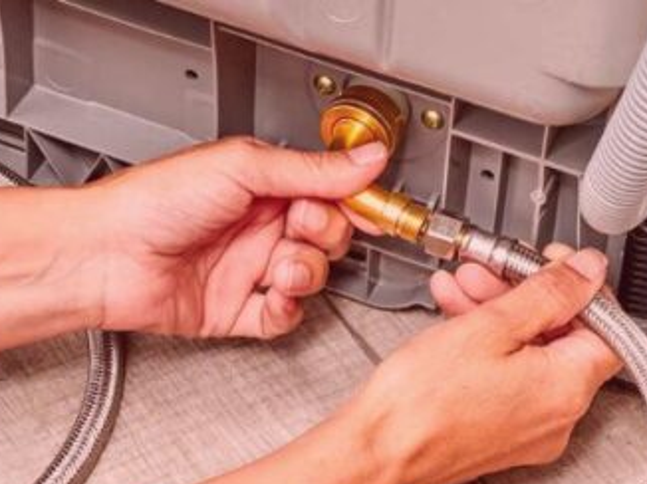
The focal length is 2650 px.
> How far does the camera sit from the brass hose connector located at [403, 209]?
1.25 meters
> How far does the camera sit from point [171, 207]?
1.25 meters
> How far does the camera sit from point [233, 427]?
1.31 meters
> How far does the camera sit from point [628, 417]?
1.32 meters
